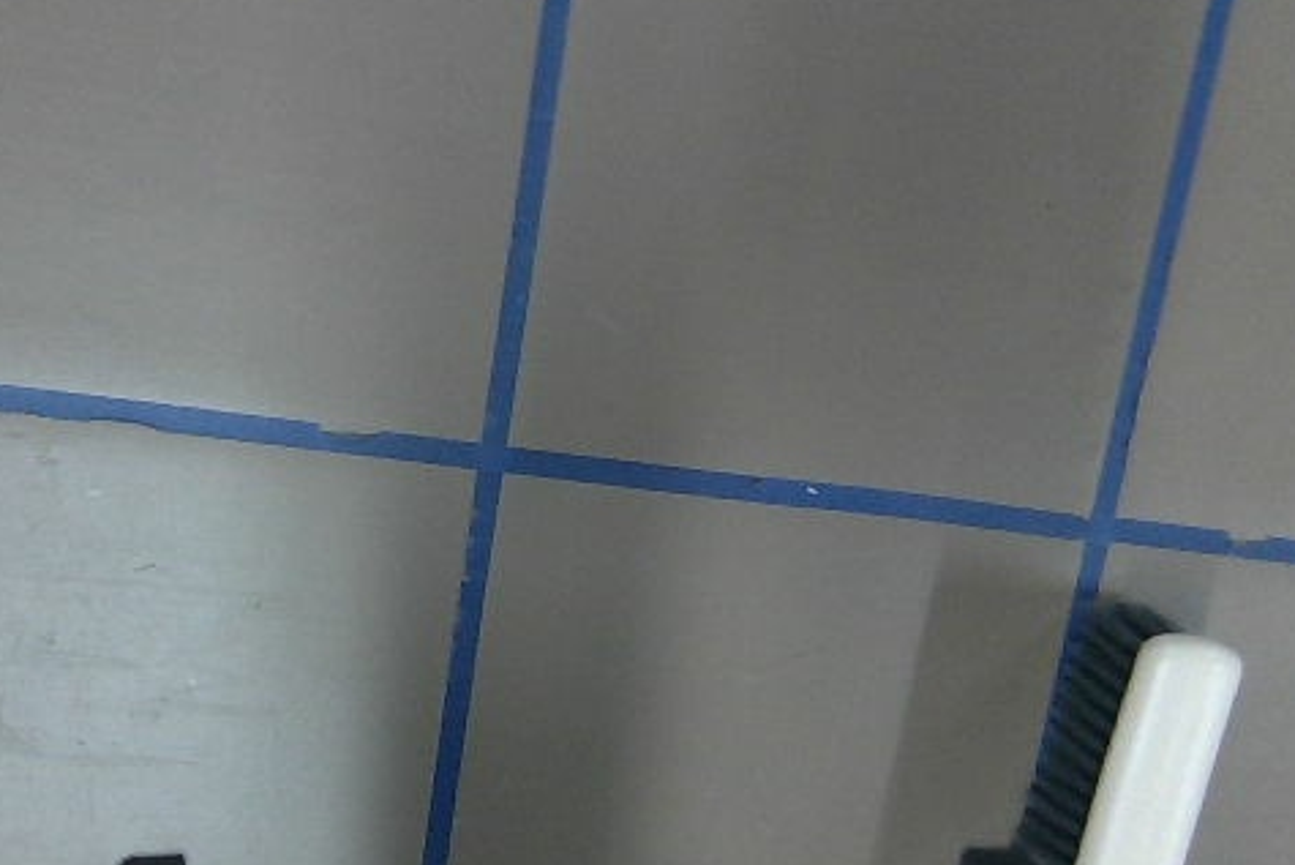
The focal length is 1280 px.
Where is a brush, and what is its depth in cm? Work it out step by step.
Location: (1149, 691)
Opposite edges: (1040, 758), (1200, 805)
Size in pixels = sqrt((1200 - 1040)**2 + (805 - 758)**2) = 167 px
True size ~ 6.2 cm
Depth = focal length * true size / size in pixels = 1280 * 6.2 / 167 = 47.5 cm
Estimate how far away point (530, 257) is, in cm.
45.6
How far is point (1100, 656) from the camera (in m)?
0.50
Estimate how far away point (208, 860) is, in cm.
48.5
